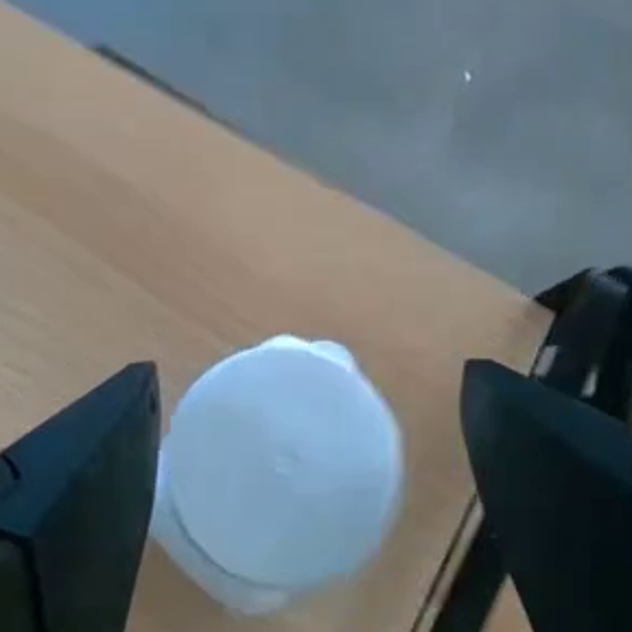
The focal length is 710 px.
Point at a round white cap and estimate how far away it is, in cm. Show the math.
Position in the image: (276, 469)
Endpoints: (201, 376), (347, 575)
Apparent span = sqrt((347 - 201)^2 + (575 - 376)^2) = 247 px
Actual span: about 4.0 cm
Distance = focal length * actual span / apparent span = 710 * 4.0 / 247 = 11.5 cm
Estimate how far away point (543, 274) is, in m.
1.320
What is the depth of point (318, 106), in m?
1.382
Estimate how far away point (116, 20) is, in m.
1.401
